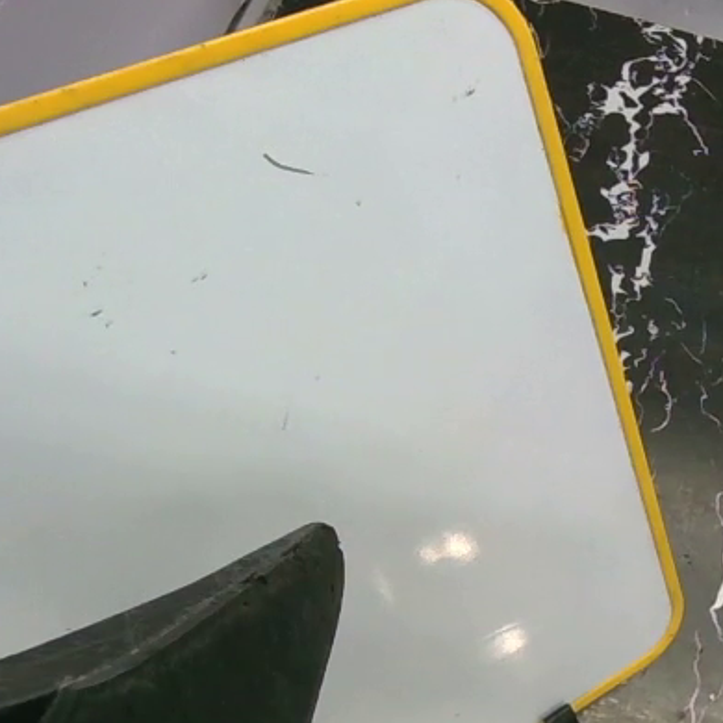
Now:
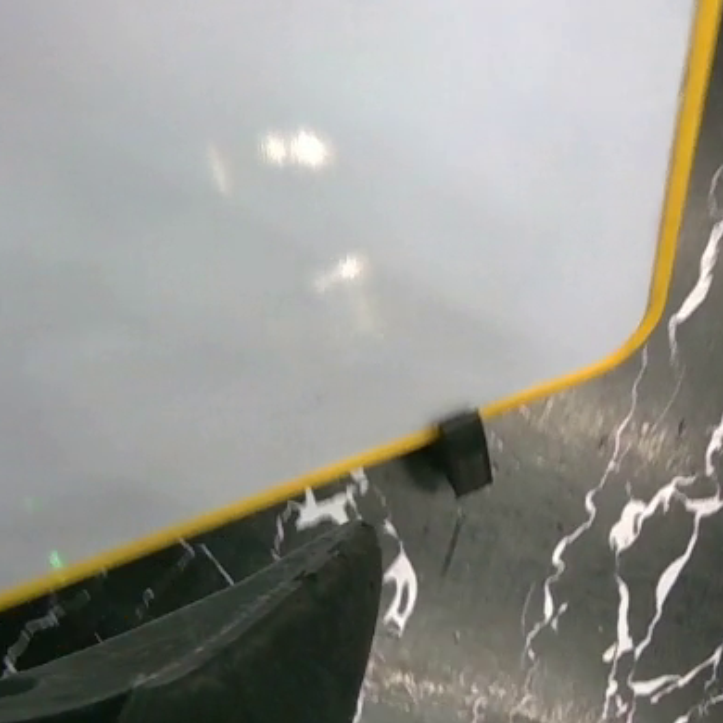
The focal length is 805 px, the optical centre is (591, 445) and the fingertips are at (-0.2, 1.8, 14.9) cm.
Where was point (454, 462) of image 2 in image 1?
out of view
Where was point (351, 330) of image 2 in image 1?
[470, 659]
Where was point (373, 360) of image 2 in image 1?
[490, 676]
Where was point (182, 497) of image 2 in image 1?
out of view
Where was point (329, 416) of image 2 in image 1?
out of view
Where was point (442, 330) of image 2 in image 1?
[529, 650]
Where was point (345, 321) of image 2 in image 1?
[465, 655]
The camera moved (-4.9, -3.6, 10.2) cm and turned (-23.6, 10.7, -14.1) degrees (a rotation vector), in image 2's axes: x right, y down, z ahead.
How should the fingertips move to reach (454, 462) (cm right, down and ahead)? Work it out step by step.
Match in image 1: out of view, so can't triangulate
Depth ≈ 24.8 cm
Right of the camera = (x - centre x) * depth / focal length = (454 - 591) * 24.8 / 805 = -4.2 cm
Down from the camera = (y - centre y) * depth / focal length = (462 - 445) * 24.8 / 805 = 0.5 cm
Offset = (right, down, depth) - fingertips = (-4.2, 0.5, 24.8) - (-0.2, 1.8, 14.9) = (-4.0, -1.3, 9.9) cm
If I closed now, would that point be between the fingertips? no
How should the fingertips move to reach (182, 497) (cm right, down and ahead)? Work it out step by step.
Match in image 1: out of view, so can't triangulate
Depth ≈ 21.5 cm
Right of the camera = (x - centre x) * depth / focal length = (182 - 591) * 21.5 / 805 = -10.9 cm
Down from the camera = (y - centre y) * depth / focal length = (497 - 445) * 21.5 / 805 = 1.4 cm
Offset = (right, down, depth) - fingertips = (-10.9, 1.4, 21.5) - (-0.2, 1.8, 14.9) = (-10.7, -0.4, 6.6) cm
If I closed now, would that point be between the fingertips? no
